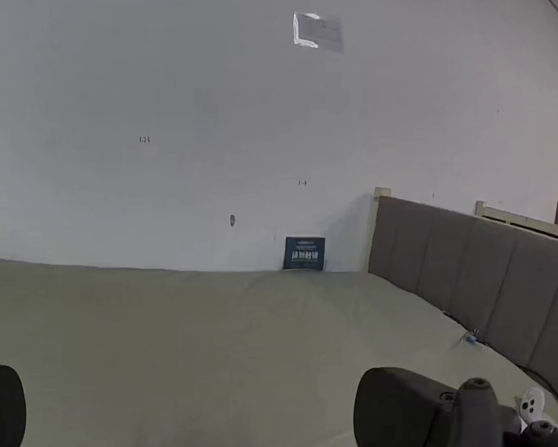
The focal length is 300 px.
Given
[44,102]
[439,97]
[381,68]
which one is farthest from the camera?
[439,97]

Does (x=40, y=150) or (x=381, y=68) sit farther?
(x=381, y=68)

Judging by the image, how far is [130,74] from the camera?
2.897 feet

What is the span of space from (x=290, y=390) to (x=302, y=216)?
789 mm

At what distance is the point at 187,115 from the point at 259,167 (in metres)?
0.327

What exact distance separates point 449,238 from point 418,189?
0.622 m

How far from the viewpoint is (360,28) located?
3.758 ft

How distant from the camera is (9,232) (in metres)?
0.817

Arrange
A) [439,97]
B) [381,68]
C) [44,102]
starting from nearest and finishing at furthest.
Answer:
[44,102], [381,68], [439,97]

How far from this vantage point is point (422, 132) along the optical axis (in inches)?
52.62

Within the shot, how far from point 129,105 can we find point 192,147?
0.917 ft

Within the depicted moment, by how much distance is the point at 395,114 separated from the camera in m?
1.268

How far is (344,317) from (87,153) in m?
0.997

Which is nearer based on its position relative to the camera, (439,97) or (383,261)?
(383,261)

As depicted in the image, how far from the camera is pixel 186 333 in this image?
612mm

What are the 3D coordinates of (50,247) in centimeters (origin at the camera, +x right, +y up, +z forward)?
(-85.4, -9.5, 88.8)

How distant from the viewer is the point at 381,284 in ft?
3.370

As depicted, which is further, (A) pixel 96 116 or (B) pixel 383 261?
(B) pixel 383 261

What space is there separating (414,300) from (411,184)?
675 mm

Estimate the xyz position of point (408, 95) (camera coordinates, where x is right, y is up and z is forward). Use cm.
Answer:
(64.7, 58.2, 127.9)

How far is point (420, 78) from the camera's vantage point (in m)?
1.290

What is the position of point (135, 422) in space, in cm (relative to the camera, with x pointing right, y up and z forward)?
(-19.1, -29.8, 33.9)

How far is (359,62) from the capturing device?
46.00 inches
